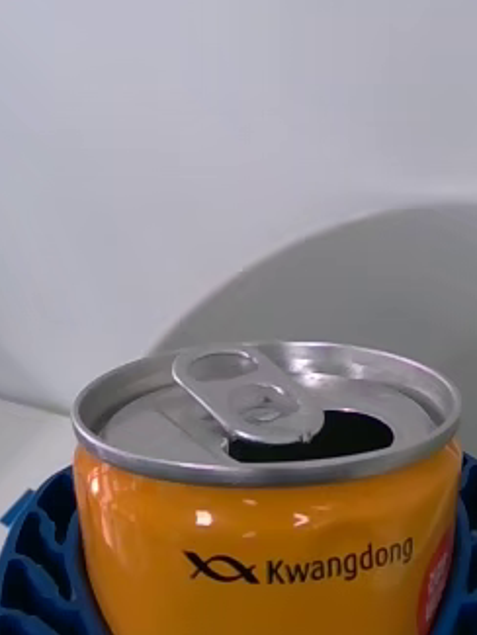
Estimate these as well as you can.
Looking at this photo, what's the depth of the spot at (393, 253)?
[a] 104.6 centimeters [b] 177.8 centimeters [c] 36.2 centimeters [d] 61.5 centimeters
c
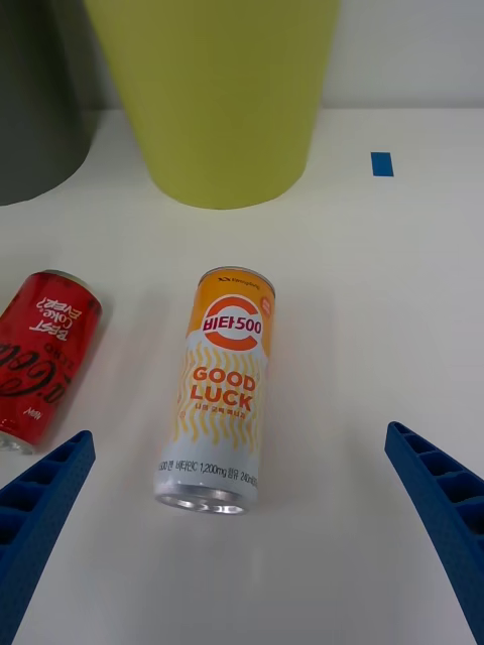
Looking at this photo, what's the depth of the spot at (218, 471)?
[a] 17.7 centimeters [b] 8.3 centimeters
a
